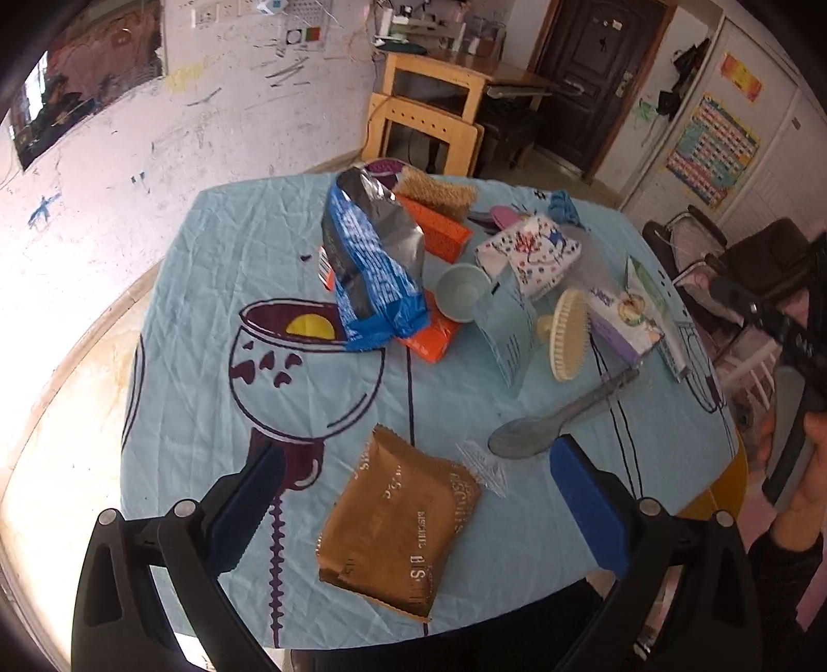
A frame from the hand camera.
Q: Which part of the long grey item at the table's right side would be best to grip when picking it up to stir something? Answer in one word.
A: Handle
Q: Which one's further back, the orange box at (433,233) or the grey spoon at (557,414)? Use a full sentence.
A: Between the orange box at (433,233) and the grey spoon at (557,414), the one lying at greater depth is the orange box.
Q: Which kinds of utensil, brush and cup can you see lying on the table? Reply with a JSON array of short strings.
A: ["spoon", "brush", "cup"]
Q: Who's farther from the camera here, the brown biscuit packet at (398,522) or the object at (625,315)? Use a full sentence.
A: For the brown biscuit packet at (398,522) versus the object at (625,315), the deeper object is the object at (625,315).
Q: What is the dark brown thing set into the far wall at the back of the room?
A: A door
